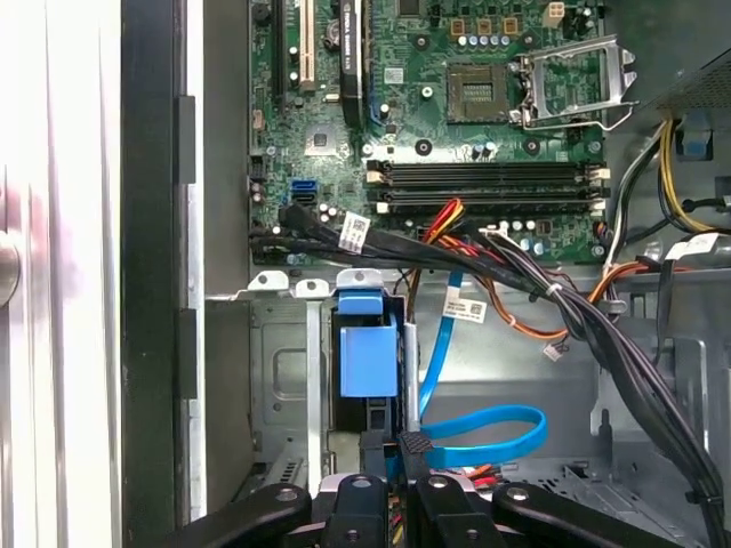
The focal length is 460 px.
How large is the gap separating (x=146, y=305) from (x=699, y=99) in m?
0.32

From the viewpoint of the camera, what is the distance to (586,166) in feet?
0.97

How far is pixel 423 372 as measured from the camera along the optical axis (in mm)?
321

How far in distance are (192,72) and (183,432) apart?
0.419 ft

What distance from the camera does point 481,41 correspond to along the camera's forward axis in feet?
1.01

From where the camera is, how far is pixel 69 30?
1.097 ft

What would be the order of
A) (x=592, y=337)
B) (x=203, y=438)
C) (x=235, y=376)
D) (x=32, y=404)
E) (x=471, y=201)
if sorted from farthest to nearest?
(x=32, y=404)
(x=471, y=201)
(x=235, y=376)
(x=592, y=337)
(x=203, y=438)

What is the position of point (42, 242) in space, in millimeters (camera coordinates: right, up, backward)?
(-237, 27, -333)

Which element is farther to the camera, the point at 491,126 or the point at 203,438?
the point at 491,126

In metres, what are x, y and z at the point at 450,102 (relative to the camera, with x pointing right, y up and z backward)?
(0.061, 0.122, -0.312)

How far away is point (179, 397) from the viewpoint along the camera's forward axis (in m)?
0.16

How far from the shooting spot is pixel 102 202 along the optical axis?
33.3 centimetres

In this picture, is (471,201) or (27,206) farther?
(27,206)

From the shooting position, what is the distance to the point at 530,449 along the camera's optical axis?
6.77 inches

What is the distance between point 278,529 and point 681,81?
0.960ft

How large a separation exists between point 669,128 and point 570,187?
74 mm

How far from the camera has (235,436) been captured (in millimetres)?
269

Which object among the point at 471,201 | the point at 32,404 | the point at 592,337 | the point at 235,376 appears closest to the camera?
the point at 592,337

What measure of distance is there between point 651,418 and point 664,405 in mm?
17

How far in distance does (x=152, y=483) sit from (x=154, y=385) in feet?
0.11

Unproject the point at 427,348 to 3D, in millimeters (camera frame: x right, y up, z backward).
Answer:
(46, -50, -322)

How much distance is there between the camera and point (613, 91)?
28.7 cm

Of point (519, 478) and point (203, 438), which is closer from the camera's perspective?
point (203, 438)
